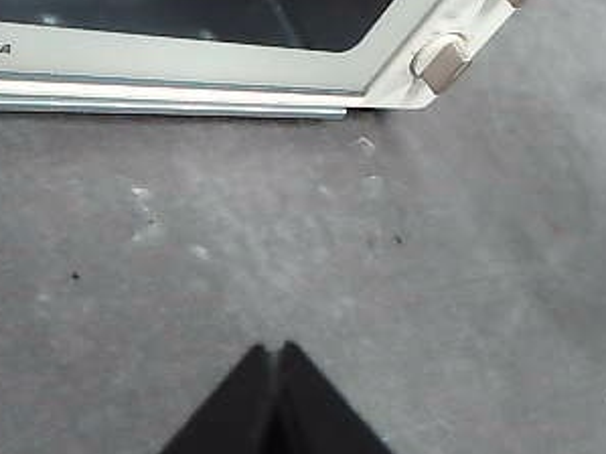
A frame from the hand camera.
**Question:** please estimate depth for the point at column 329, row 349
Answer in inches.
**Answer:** 19.0 inches

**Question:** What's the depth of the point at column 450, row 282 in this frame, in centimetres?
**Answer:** 56.7 centimetres

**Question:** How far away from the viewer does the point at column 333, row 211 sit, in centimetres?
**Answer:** 54.8 centimetres

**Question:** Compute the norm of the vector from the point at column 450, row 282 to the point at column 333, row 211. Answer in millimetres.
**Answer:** 86 millimetres

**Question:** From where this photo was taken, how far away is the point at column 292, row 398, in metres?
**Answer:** 0.105 metres

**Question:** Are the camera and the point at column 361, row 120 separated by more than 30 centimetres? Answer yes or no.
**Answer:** yes

